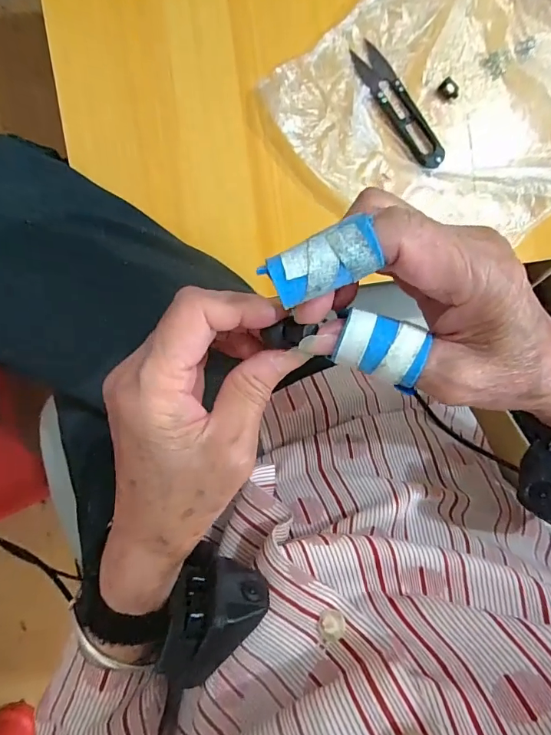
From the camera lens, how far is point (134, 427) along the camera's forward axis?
0.17m

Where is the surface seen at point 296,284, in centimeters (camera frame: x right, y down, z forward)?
(0.7, -2.8, 14.8)

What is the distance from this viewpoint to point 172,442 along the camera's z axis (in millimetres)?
169

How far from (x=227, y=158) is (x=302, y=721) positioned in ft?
1.10

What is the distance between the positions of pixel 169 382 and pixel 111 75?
10.79 inches

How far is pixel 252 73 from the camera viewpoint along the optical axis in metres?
0.32

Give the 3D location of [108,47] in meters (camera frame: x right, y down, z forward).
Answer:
(-0.119, -0.228, 0.315)

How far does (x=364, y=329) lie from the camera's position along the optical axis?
176 mm

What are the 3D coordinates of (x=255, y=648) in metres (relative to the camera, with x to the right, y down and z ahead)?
(-0.010, 0.145, 0.228)

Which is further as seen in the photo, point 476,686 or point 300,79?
point 300,79

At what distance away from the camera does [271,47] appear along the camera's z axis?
0.32 m

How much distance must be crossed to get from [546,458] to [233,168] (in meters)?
0.28

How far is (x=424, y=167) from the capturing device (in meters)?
0.32

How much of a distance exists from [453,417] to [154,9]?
1.217 ft

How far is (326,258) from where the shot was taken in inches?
5.70

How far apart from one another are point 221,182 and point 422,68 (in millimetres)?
167

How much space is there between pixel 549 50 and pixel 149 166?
1.009ft

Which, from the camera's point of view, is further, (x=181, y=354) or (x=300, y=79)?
(x=300, y=79)

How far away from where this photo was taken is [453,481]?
0.925 ft

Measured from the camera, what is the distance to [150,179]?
12.83 inches
